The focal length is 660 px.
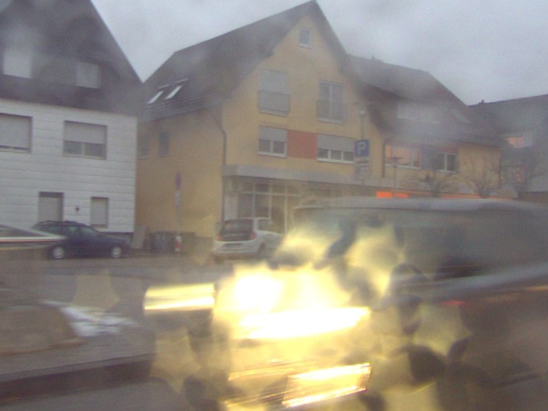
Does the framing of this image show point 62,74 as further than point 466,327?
Yes

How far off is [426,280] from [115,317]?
393 cm

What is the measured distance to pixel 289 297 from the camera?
4.84m

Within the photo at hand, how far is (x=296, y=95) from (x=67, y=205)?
13.9 metres

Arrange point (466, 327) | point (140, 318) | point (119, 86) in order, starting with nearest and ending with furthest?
point (466, 327) → point (140, 318) → point (119, 86)

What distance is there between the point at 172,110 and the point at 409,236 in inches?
1170

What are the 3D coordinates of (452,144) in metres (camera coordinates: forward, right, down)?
(45.05, 11.04, -3.73)

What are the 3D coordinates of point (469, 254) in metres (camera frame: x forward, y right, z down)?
(5.46, 1.47, 0.37)

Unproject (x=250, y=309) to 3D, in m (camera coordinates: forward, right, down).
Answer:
(5.01, -0.19, 0.75)

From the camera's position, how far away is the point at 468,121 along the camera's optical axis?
47213 millimetres

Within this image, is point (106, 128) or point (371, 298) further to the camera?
point (106, 128)

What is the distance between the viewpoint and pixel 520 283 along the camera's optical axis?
17.6 ft

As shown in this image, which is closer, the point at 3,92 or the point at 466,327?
the point at 466,327

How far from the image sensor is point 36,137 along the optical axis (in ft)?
89.5

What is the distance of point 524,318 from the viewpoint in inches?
215

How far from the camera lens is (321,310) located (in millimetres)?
4667

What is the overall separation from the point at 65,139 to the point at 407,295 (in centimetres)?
2668

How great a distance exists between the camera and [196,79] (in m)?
34.5

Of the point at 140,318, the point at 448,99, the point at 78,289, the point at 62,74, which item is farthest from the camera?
the point at 448,99

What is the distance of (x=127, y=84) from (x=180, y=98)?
512 centimetres

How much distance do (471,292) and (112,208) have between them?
26.5m

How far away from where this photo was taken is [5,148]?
26312 millimetres

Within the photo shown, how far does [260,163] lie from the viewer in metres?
34.6
